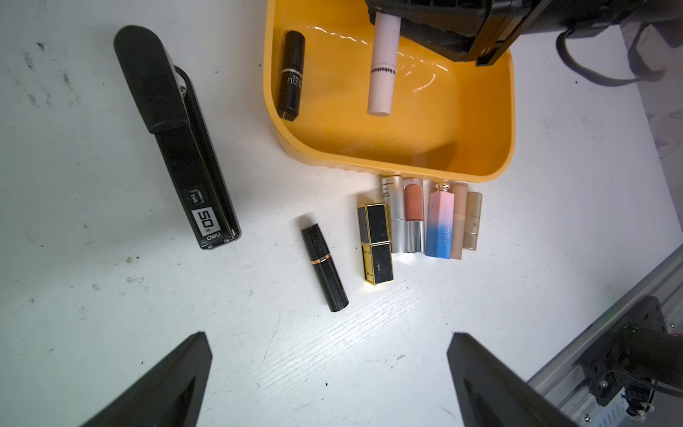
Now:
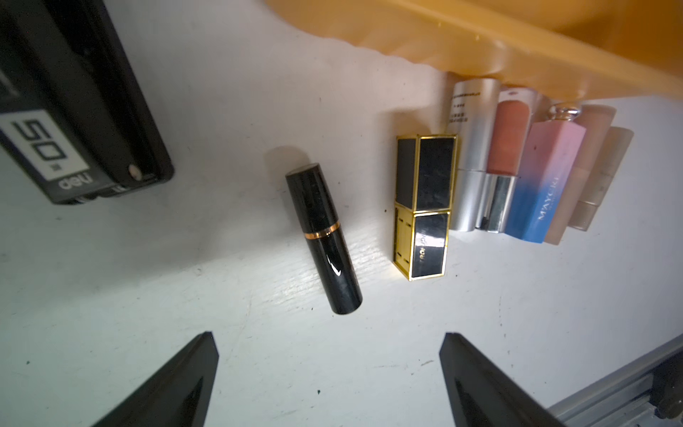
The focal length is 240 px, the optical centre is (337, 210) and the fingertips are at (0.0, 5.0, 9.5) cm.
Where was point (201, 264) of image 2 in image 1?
[251, 287]
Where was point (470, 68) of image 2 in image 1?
[386, 173]
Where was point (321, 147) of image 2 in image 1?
[317, 215]
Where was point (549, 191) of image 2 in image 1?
[444, 228]
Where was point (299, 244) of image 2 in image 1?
[308, 271]
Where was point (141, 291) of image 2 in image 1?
[216, 307]
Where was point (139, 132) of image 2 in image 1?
[230, 214]
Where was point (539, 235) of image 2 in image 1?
[446, 253]
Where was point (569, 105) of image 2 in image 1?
[443, 183]
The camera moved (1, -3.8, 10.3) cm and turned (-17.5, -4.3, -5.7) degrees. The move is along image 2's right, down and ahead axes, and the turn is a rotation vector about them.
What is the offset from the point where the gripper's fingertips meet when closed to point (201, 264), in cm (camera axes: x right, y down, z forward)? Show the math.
In image 1: (251, 287)
Lens distortion: small
With the camera's turn undone = (251, 287) rotated by (17.5, 4.3, 5.7) degrees = (271, 203)
Disparity in x = 271 - 201 = 70 px
Pixels from centre = 271 - 337 = -66 px
Depth = (focal length · move right - pixels from centre · move ahead) / disparity = (240 · 1 - (-66) · 10.3) / 70 = (240 - (-679.8)) / 70 = 919.8 / 70 = 13.1 cm
Right of the camera ≈ -7.4 cm
Down from the camera ≈ 2.7 cm
From the fingertips = (right, down, depth) - fingertips = (-7.4, 2.7, 13.1) - (0.0, 5.0, 9.5) = (-7.4, -2.3, 3.6) cm
Would closing now pinch that exact spot? no
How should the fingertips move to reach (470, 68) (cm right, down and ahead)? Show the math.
In image 1: (386, 173)
Lens distortion: small
With the camera's turn undone = (386, 173) rotated by (17.5, 4.3, 5.7) degrees = (419, 97)
Disparity in x = 419 - 470 = -51 px
Pixels from centre = 419 - 337 = 82 px
Depth = (focal length · move right - pixels from centre · move ahead) / disparity = (240 · 1 - 82 · 10.3) / (-51) = (240 - 844.6) / (-51) = -604.6 / (-51) = 11.9 cm
Right of the camera ≈ 6.6 cm
Down from the camera ≈ -6.6 cm
From the fingertips = (right, down, depth) - fingertips = (6.6, -6.6, 11.9) - (0.0, 5.0, 9.5) = (6.6, -11.6, 2.4) cm
Would closing now pinch that exact spot? no
